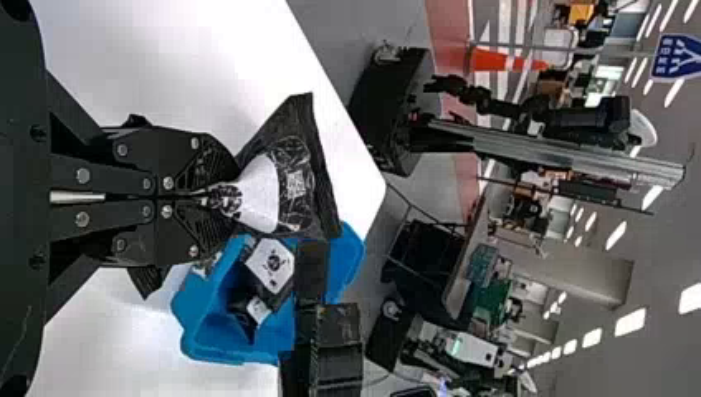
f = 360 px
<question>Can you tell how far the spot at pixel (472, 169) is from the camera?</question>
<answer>538 cm</answer>
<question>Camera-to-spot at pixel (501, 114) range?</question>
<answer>169 cm</answer>
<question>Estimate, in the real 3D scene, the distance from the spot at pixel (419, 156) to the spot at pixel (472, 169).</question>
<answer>349 cm</answer>
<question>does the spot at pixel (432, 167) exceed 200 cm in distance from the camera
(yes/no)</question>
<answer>yes</answer>
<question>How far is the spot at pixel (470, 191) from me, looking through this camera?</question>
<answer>560 cm</answer>
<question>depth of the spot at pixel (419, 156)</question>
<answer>220 cm</answer>
